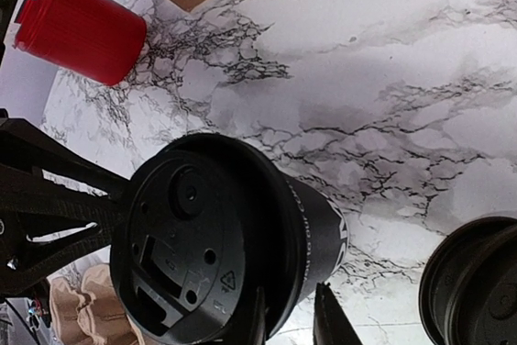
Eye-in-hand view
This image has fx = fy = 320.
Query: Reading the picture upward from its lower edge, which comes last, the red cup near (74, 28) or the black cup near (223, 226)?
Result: the red cup
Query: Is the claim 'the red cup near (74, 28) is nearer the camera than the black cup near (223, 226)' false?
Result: yes
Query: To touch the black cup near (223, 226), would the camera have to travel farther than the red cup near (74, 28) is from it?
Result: no
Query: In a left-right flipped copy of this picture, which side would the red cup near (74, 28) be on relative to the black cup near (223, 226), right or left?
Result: right
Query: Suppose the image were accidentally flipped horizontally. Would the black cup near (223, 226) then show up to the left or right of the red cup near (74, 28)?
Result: left
